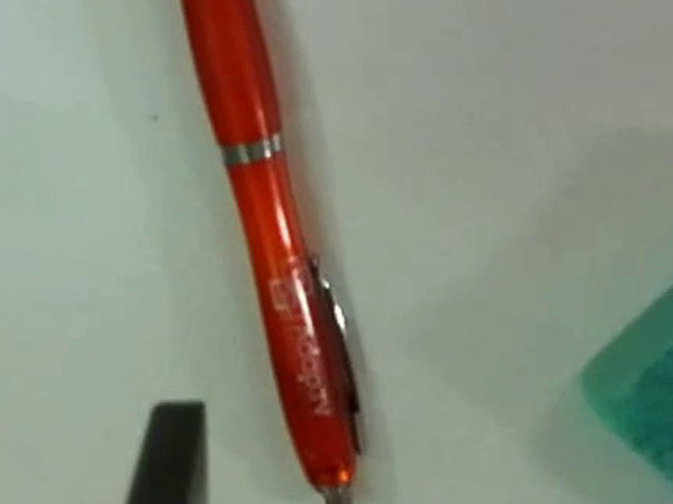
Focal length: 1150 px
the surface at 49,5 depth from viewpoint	8.6in
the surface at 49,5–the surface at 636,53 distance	4.3in
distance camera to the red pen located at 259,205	8.7in
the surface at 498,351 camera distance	9.4in
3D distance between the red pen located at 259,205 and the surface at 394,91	1.3in
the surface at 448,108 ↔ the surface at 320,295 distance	1.8in
